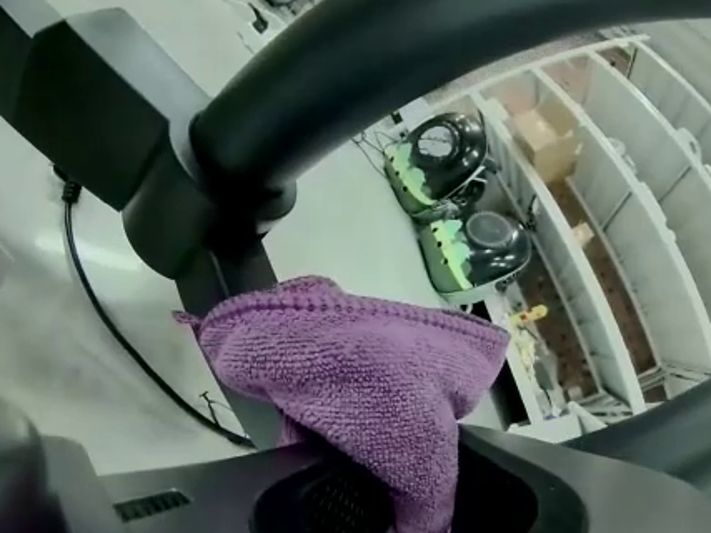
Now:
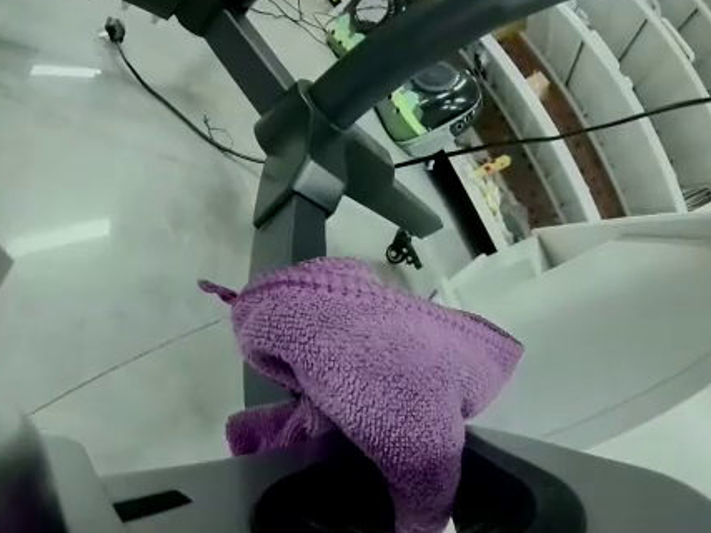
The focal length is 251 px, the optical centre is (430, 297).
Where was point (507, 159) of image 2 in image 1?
[544, 309]
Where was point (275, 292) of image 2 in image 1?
moved
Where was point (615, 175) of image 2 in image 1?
[646, 321]
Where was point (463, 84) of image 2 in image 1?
[515, 239]
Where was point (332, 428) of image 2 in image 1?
on the gripper
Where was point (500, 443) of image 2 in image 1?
on the gripper
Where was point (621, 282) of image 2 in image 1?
out of view
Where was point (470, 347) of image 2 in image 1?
moved
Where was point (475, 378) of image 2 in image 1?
moved
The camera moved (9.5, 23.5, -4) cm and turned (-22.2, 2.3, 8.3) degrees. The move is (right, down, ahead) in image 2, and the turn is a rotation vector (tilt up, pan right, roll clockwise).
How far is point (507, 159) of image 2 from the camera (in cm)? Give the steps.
In image 1: (544, 309)
Lens distortion: too large to triangulate
Estimated depth ≈ 117.5 cm
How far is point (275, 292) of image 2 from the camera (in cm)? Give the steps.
In image 1: it moved, so can't triangulate
Estimated depth ≈ 7.5 cm
